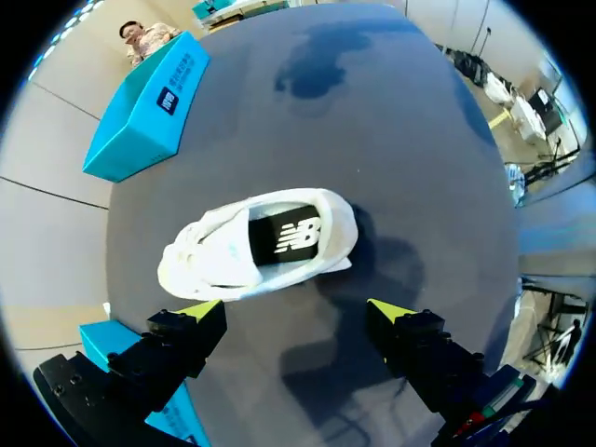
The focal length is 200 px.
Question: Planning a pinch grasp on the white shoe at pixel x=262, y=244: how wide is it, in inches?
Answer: 3.5 in

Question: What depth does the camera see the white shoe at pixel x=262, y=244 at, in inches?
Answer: 8.9 in

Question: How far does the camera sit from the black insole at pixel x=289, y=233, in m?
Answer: 0.219 m

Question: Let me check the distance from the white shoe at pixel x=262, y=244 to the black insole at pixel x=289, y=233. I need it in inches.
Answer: 1.4 in

